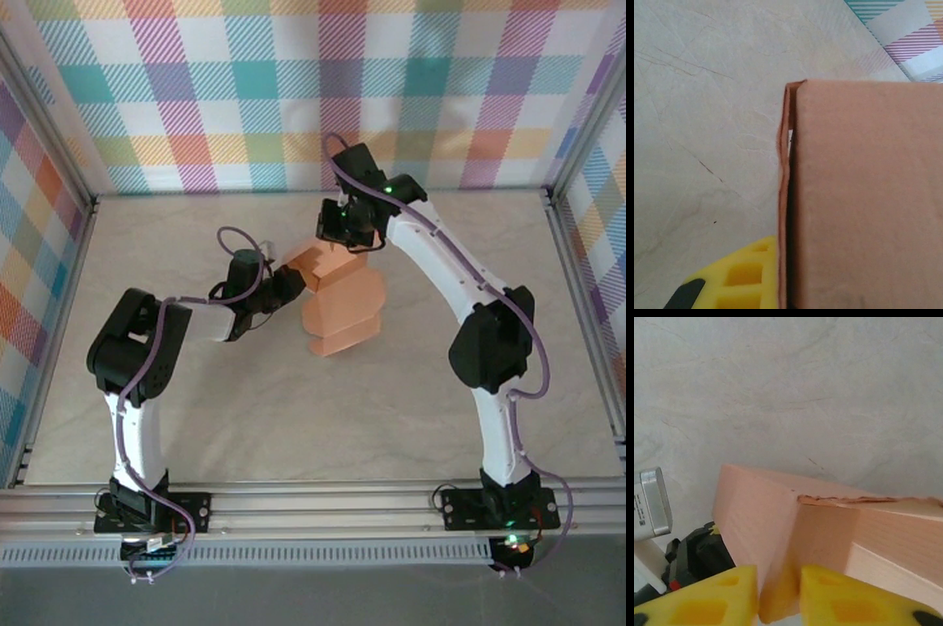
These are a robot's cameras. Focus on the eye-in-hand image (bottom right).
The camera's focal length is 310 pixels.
If you measured straight from the surface at (868, 339) to the silver module located at (643, 502) with a ruler, what would you get, in cm?
Answer:
22.6 centimetres.
Please report the distance between the lens and the silver module located at (643, 502). Use cm.
Answer:
18.4 centimetres.
Report the depth value at the surface at (867, 358). Use cm.
Answer:
27.2 centimetres.
Which is closest to the camera between the surface at (909, 357) and the surface at (659, 371)?
Answer:
The surface at (909, 357).
Which one is more in the foreground, the surface at (868, 339) or the surface at (700, 376)?
Answer:
The surface at (868, 339).
nearer the camera? the surface at (636, 602) or the surface at (725, 343)
Answer:
The surface at (636, 602).
